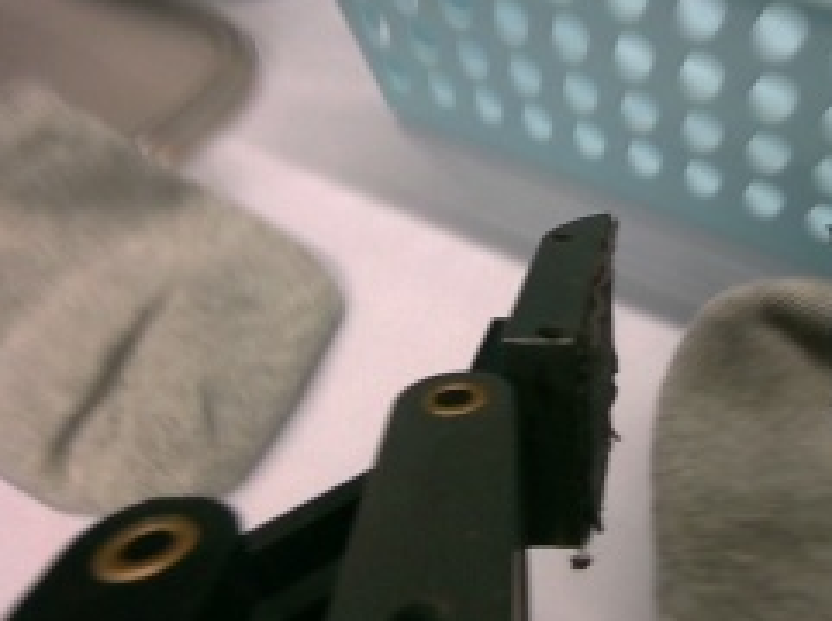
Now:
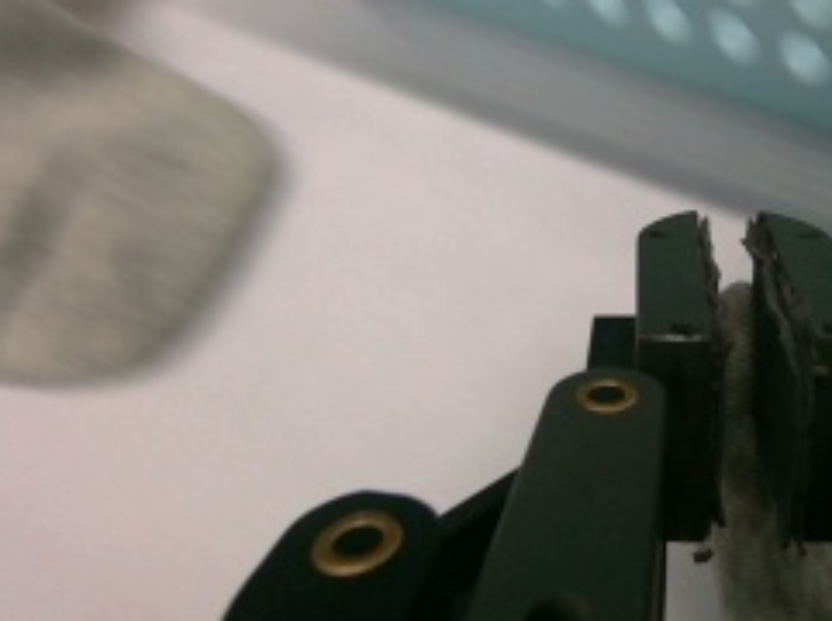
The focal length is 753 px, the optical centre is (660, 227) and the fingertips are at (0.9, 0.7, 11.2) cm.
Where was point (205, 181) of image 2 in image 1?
[274, 320]
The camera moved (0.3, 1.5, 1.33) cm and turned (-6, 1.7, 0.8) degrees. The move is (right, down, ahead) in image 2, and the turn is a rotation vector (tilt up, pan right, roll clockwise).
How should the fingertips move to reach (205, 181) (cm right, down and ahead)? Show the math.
Same point in image 1: (274, 320)
Lens distortion: small
Without the rotation = (274, 320) rotated by (6, -1.7, -0.8) degrees = (249, 247)
Parallax in y = 247 - 181 = 66 px
Pixels from centre = 247 - 227 = 20 px
Depth = (focal length * move down - pixels from centre * move ahead) / parallax = (753 * 1.5 - 20 * 1.33) / 66 = (1129.5 - 26.6) / 66 = 1102.9 / 66 = 16.7 cm
Right of the camera = (x - centre x) * depth / focal length = (205 - 660) * 16.7 / 753 = -10.1 cm
Down from the camera = (y - centre y) * depth / focal length = (181 - 227) * 16.7 / 753 = -1.0 cm
From the fingertips = (right, down, depth) - fingertips = (-10.1, -1.0, 16.7) - (0.9, 0.7, 11.2) = (-11.0, -1.7, 5.5) cm
Between the fingers? no
